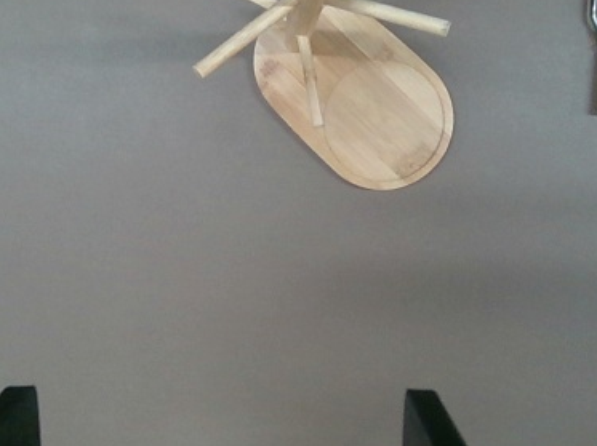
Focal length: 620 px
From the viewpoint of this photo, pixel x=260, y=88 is 61.0 cm away.
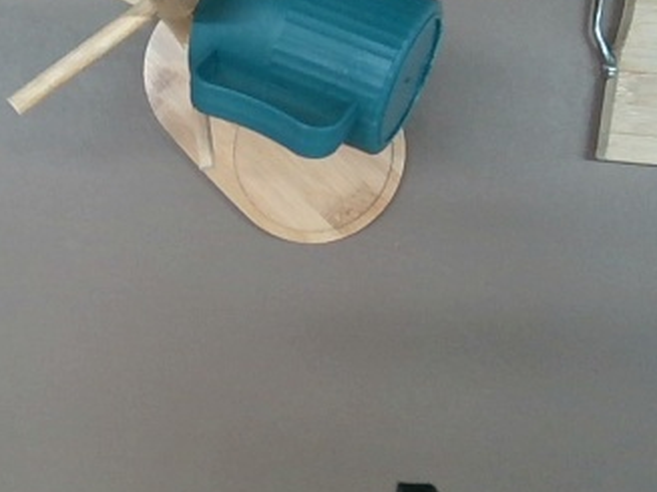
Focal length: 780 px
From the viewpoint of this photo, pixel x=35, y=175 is 58.1 cm away.
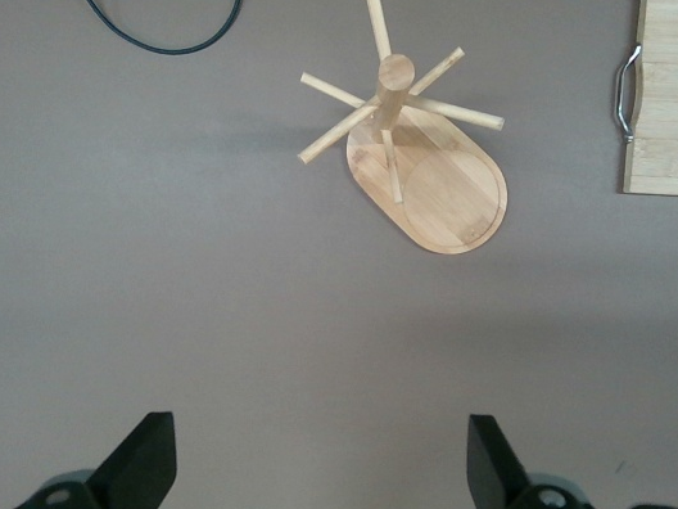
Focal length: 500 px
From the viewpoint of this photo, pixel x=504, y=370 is 63.9 cm away.
